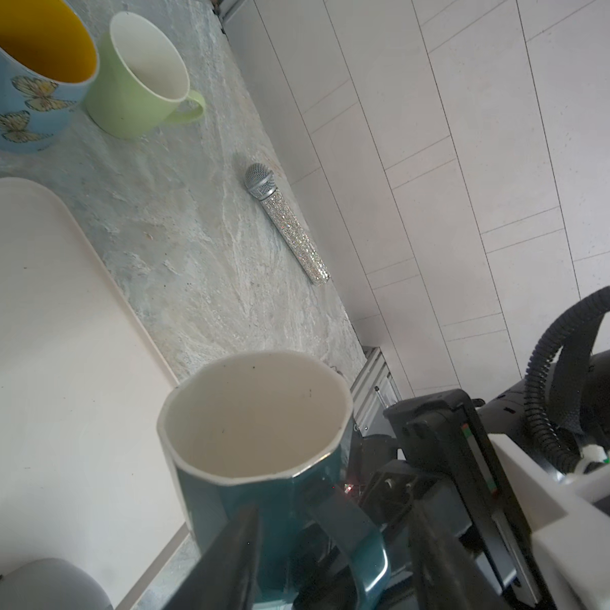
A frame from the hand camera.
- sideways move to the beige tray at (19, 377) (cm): 28 left
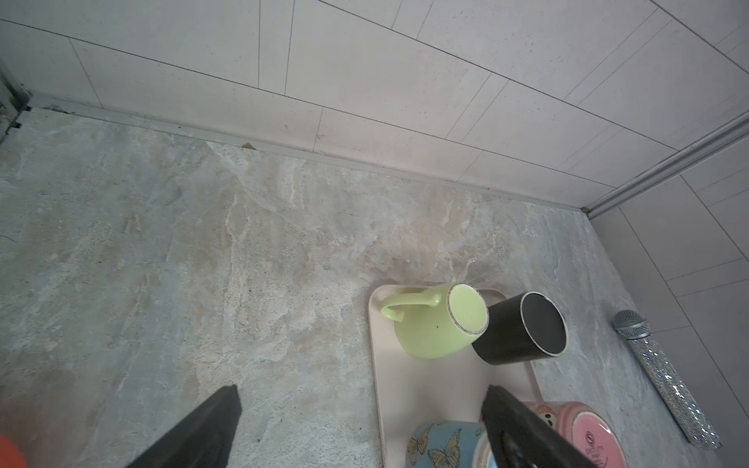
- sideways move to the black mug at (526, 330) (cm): 21 right
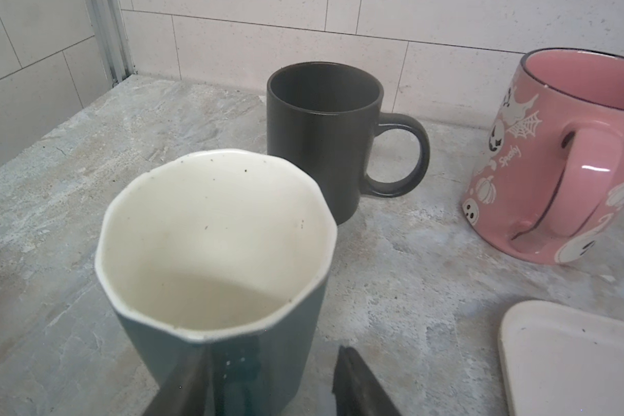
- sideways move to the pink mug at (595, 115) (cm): 17 right
